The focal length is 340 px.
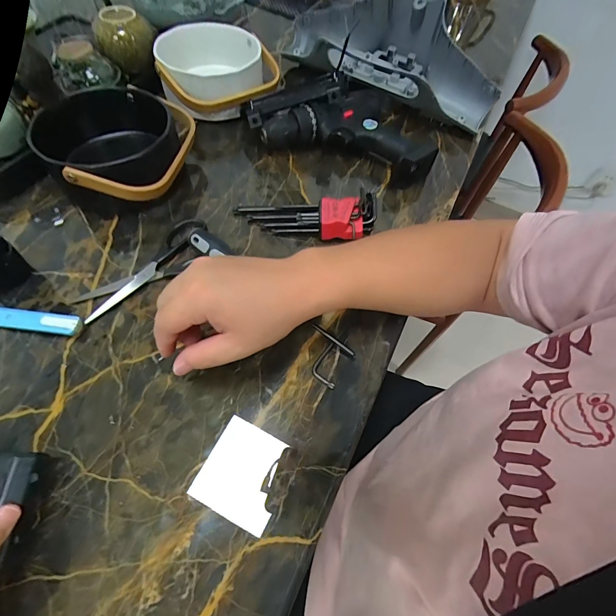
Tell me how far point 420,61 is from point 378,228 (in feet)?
1.206

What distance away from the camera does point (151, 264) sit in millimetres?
367

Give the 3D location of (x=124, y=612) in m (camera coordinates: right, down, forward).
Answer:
(-0.126, 0.208, 0.231)

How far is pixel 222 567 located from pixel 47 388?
21.4 centimetres

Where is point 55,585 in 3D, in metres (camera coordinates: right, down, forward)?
(-0.177, 0.195, 0.236)

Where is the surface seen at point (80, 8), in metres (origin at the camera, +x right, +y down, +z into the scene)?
(-0.328, -0.432, 0.487)

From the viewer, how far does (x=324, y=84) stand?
441 mm

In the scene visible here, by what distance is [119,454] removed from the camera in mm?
279

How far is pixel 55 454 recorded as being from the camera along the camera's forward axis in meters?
0.276

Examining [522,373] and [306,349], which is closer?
[522,373]

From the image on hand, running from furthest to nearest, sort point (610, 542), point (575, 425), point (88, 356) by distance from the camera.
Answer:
point (88, 356), point (575, 425), point (610, 542)

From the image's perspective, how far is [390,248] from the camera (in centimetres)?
30.9

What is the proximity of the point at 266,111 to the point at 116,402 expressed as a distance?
40.8cm

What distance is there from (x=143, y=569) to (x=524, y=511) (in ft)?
0.858

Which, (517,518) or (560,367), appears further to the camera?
(560,367)

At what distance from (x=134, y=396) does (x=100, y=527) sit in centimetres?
9.9

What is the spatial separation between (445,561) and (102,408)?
292 millimetres

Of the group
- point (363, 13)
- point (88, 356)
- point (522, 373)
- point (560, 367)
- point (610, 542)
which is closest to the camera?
point (610, 542)

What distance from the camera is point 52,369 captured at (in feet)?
1.016

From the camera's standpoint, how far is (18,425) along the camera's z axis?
28.5 cm

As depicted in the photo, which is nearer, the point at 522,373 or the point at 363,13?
the point at 522,373

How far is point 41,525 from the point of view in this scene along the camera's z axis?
0.253m

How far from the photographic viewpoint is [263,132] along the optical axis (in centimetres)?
44.5
